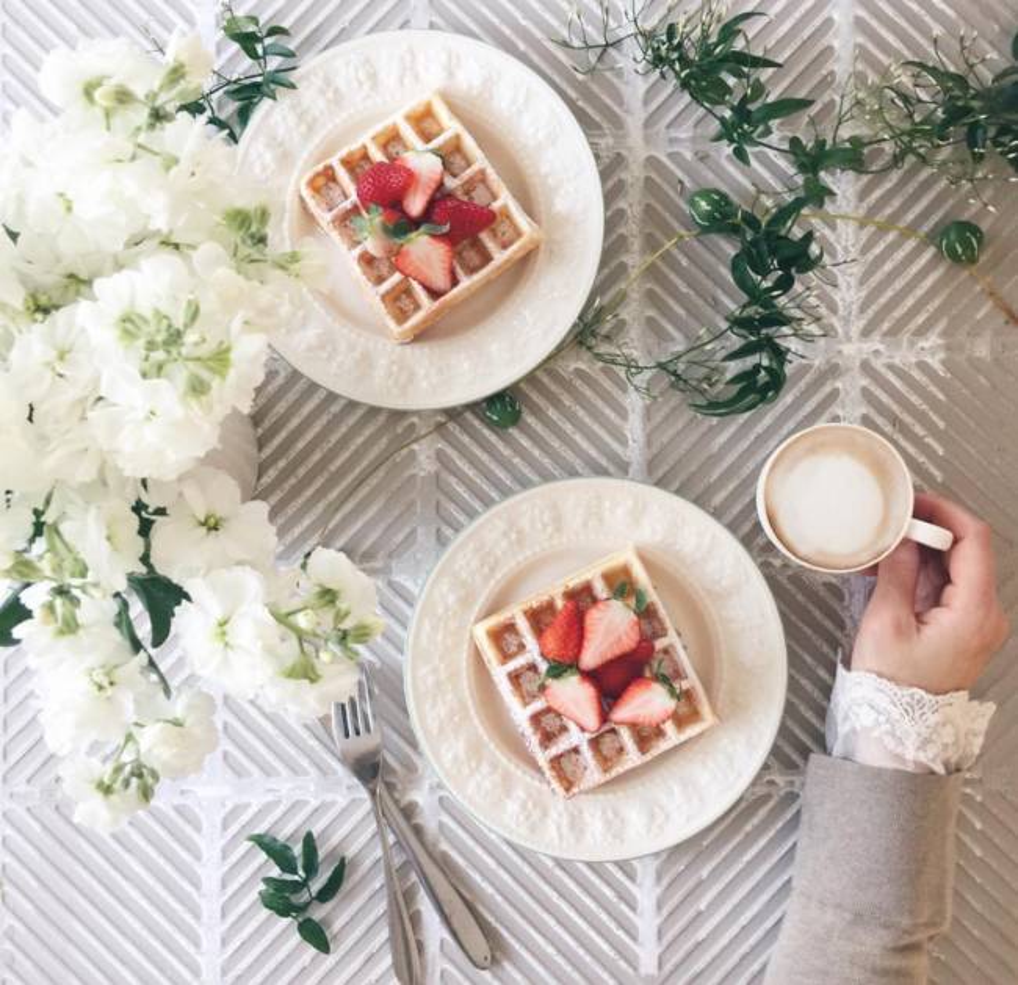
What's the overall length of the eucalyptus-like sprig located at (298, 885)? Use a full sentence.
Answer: Along its longest axis, the eucalyptus-like sprig located at (298, 885) measures 7.4 centimeters.
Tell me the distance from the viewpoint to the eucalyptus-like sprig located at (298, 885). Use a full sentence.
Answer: Looking through the camera, the eucalyptus-like sprig located at (298, 885) is about 99.9 centimeters away.
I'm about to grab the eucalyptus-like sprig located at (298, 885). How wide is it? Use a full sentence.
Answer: A gripper closing on the eucalyptus-like sprig located at (298, 885) needs an opening of about 5.2 centimeters.
